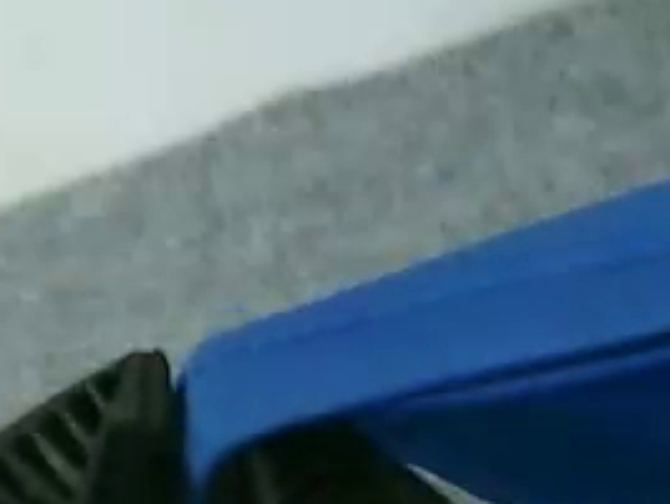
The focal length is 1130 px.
What distance is the surface at (220, 200) from the camera at, in centimetres?
Looks like 37.7 centimeters.
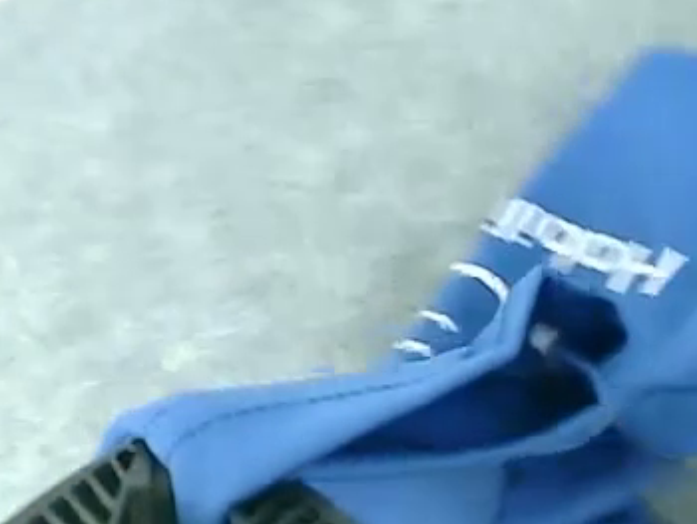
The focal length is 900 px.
What distance is the surface at (413, 172) from the camera at, in centimetres?
Looks like 36.0 centimeters.
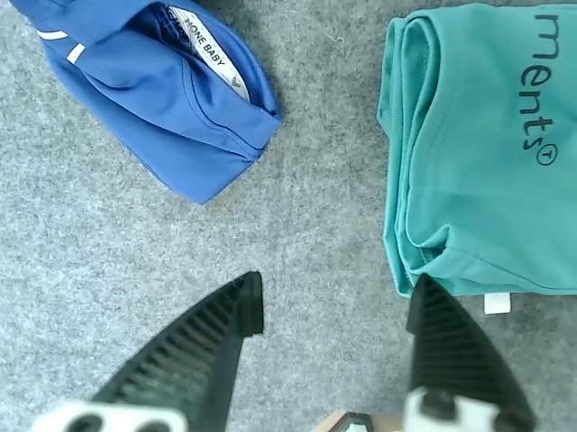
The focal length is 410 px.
What distance is the surface at (338, 411) from the camera at, in centimetres?
Looks like 24.1 centimeters.
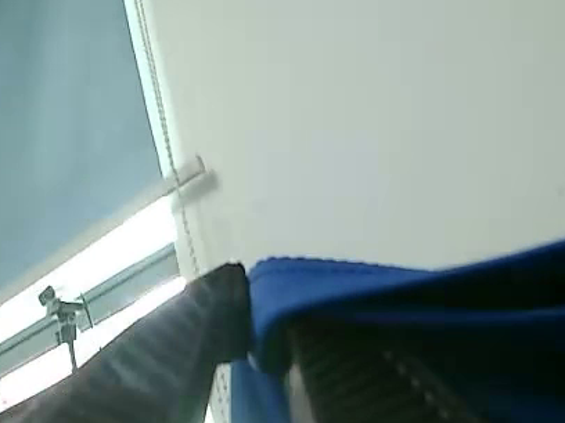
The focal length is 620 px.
What distance is the surface at (381, 51) from the camera at, in centimetres?
Looks like 77.3 centimeters.
